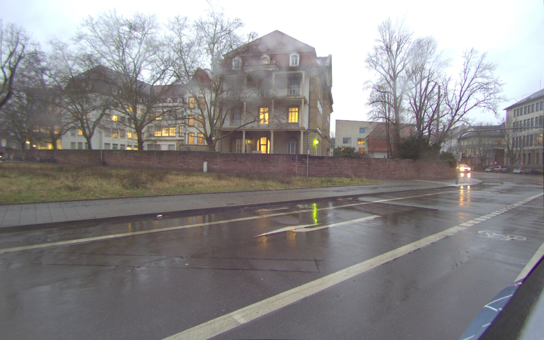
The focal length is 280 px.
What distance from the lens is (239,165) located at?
32.2 metres

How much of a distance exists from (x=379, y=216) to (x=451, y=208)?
4.18 m

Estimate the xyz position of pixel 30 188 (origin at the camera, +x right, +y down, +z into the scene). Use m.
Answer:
(-8.53, 0.76, 10.08)

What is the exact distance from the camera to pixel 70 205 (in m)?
8.53

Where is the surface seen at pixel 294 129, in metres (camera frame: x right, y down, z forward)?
(4.06, -5.46, 43.09)

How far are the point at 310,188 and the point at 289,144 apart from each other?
28.5 metres

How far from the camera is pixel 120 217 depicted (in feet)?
25.0

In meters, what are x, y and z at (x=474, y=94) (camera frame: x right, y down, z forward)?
(23.29, -7.90, 31.79)

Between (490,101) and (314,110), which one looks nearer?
(490,101)

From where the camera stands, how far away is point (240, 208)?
10005mm

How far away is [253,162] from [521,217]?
2485 centimetres

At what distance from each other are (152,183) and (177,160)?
22.3 meters

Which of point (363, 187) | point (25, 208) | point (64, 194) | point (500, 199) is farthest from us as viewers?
point (363, 187)

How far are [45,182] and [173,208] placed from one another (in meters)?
7.56

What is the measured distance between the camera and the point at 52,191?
9765 millimetres

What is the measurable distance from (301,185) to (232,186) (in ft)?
15.3

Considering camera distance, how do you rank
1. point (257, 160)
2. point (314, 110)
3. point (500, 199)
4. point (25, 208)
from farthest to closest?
point (314, 110), point (257, 160), point (500, 199), point (25, 208)

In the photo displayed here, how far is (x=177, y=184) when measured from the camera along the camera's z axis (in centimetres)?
1356

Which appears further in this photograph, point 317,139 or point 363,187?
point 317,139

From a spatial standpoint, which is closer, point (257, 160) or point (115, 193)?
point (115, 193)

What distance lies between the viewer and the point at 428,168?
33701 mm

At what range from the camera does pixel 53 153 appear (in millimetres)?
45999

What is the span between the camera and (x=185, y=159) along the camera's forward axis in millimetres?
34324
